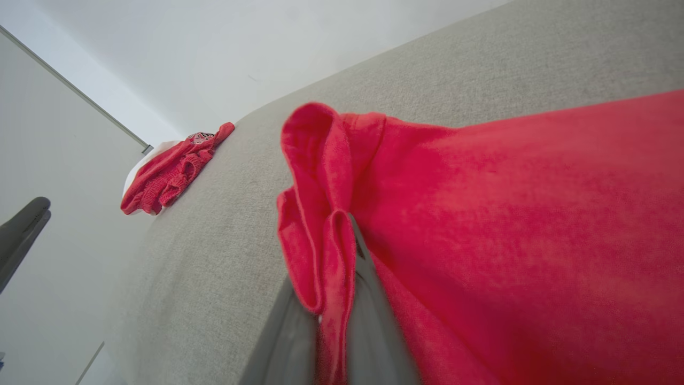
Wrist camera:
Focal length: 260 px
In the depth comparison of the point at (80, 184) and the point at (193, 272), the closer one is the point at (193, 272).
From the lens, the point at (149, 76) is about 84 cm away.
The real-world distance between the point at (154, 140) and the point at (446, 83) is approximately 123 cm.
